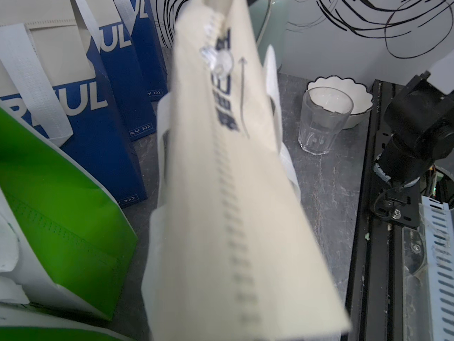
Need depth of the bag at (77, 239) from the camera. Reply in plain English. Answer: The bag at (77, 239) sits about 22.0 centimeters away.
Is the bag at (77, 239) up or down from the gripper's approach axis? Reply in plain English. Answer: Move down.
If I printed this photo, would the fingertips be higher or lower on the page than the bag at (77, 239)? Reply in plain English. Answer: The fingertips are lower in the photo.
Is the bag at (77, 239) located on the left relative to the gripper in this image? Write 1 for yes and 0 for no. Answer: 1
